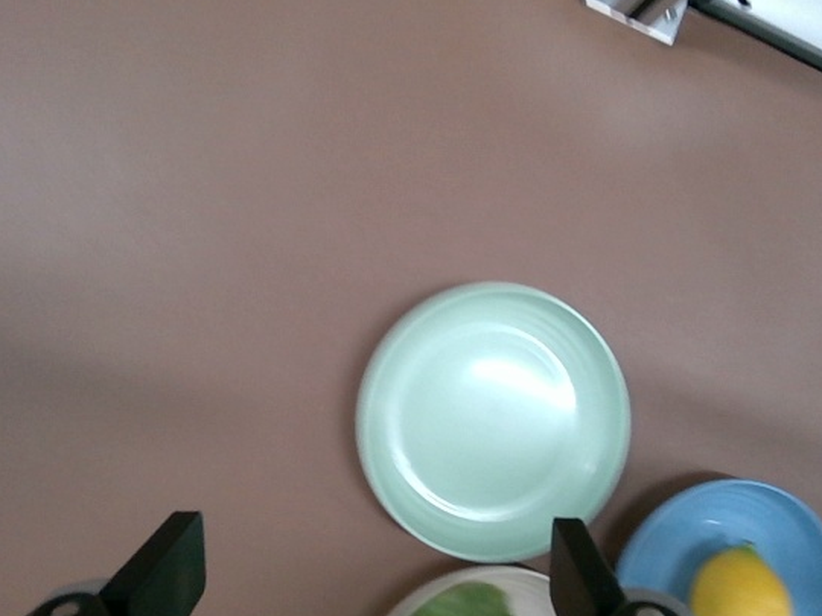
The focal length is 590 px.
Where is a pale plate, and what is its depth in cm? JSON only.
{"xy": [493, 411], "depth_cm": 43.7}
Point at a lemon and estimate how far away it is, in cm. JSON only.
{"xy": [737, 596], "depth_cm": 41.0}
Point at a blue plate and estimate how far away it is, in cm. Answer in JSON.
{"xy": [717, 514], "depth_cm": 46.1}
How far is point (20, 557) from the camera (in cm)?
39.1
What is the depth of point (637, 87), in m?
0.463
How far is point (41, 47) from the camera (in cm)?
39.7
